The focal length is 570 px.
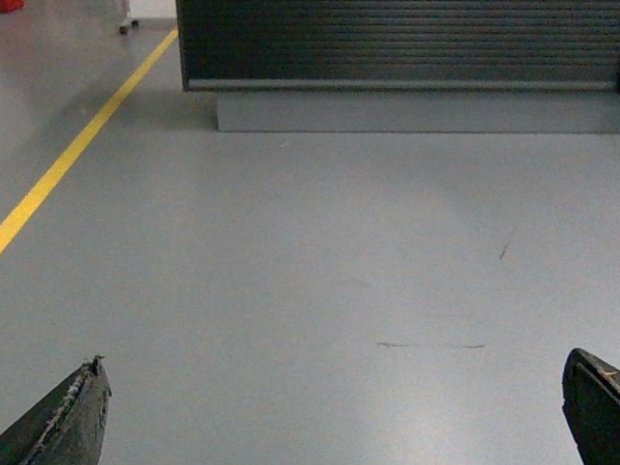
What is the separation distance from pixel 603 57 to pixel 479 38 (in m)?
0.383

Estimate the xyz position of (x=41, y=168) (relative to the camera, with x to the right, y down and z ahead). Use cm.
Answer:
(-75.9, -18.2, 154.2)

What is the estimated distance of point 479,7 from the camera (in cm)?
162.0

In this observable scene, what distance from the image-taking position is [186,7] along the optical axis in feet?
5.194

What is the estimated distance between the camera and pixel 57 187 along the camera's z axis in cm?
144.0

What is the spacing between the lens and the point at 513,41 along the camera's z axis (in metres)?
1.667

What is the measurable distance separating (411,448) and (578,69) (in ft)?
4.555

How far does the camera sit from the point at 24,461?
0.071 meters

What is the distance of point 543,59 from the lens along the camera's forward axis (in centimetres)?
169.5

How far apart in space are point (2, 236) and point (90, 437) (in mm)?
1304

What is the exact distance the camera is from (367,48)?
1655 mm

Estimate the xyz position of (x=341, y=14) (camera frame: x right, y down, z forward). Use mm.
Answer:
(88, -622, 1611)

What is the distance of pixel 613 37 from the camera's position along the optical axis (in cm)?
167.4

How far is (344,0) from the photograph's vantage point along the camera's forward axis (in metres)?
1.594

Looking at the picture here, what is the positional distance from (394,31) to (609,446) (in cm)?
167.9

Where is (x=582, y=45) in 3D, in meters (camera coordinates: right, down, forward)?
(0.797, -0.549, 1.681)
